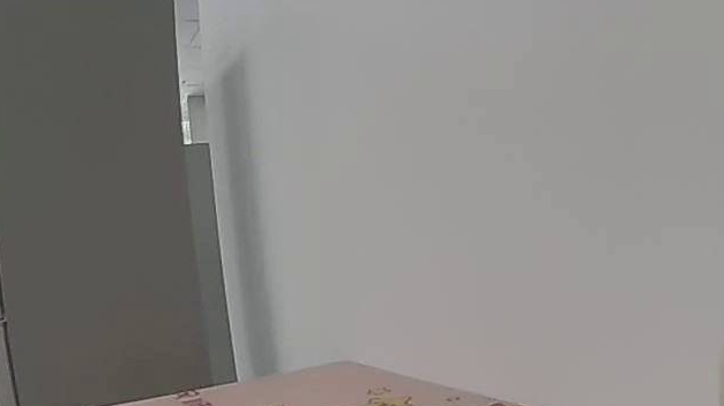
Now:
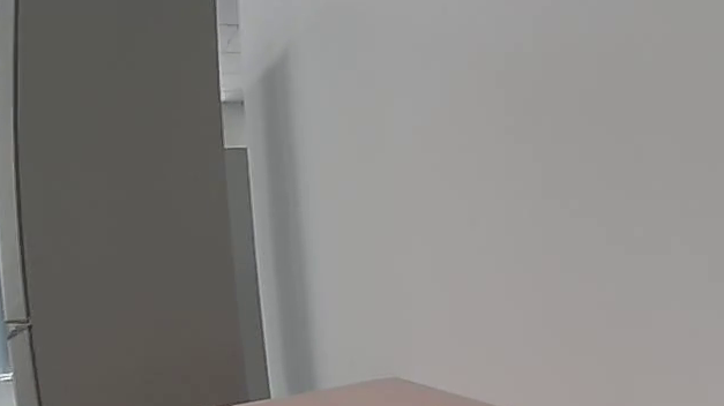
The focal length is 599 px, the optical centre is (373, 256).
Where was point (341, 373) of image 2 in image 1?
[299, 358]
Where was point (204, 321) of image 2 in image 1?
[170, 312]
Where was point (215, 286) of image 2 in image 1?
[179, 279]
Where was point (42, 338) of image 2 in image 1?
[15, 334]
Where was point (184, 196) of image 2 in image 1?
[147, 195]
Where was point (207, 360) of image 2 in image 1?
[174, 348]
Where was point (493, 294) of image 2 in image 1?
[428, 281]
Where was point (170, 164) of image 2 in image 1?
[133, 164]
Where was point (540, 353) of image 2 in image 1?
[469, 333]
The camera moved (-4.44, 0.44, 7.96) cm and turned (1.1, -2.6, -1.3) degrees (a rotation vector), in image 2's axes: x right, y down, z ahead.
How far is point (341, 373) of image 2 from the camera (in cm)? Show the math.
In image 1: (299, 358)
Lens distortion: small
Corrected for the turn = (299, 358) rotated by (-1.1, 2.6, 1.3) degrees = (324, 368)
Parallax in x = 324 - 341 = -17 px
Pixels from centre = 324 - 373 = -49 px
Depth = (focal length · move right - pixels from centre · move ahead) / parallax = (599 · (-4.44) - (-49) · 7.96) / (-17) = (-2659.56 - (-390.04)) / (-17) = -2269.52 / (-17) = 133.5 cm
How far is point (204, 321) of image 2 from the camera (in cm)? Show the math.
In image 1: (170, 312)
Lens distortion: small
Corrected for the turn = (170, 312) rotated by (-1.1, 2.6, 1.3) degrees = (198, 318)
Parallax in x = 198 - 204 = -6 px, too small to triangulate
Estimated depth ≈ 132.5 cm
